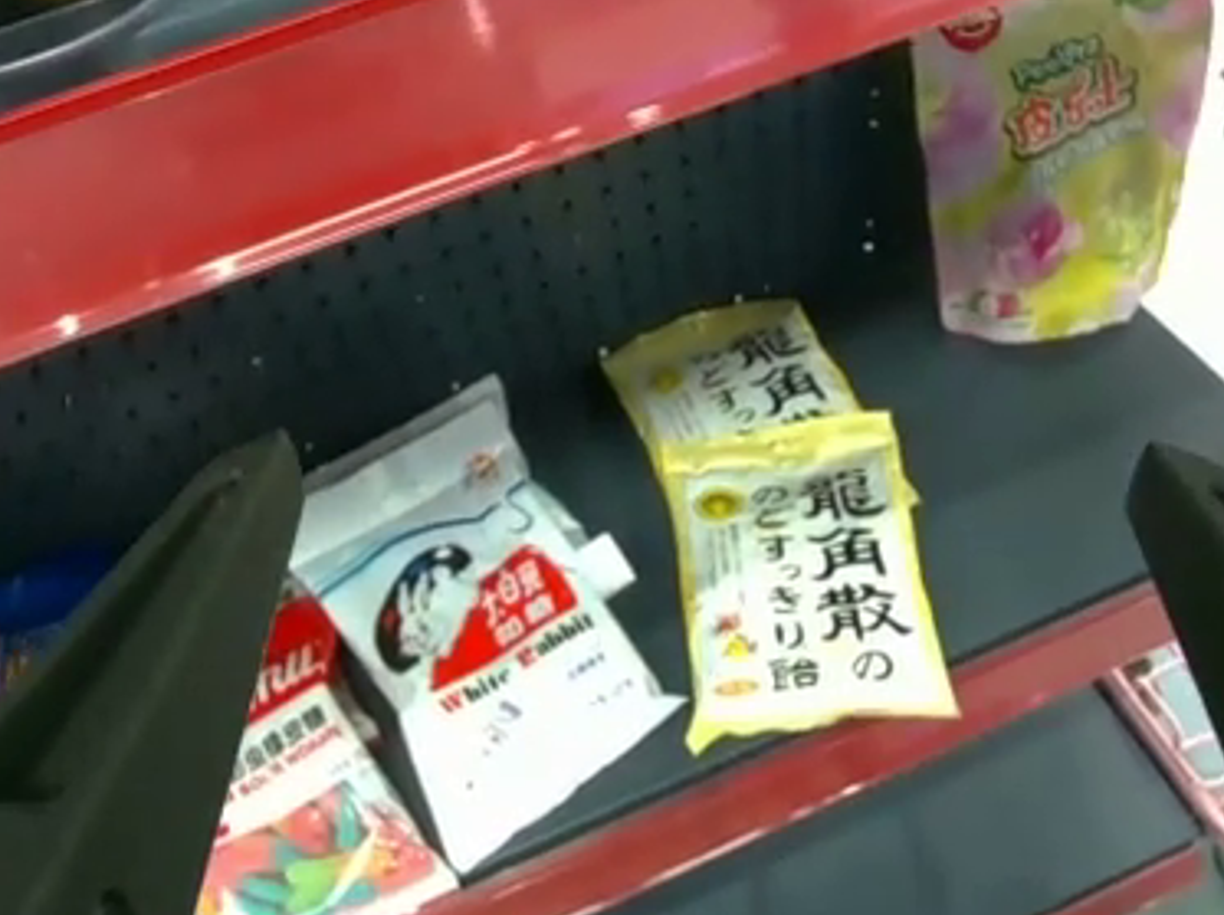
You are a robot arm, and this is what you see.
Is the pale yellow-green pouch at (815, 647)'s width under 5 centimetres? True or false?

False.

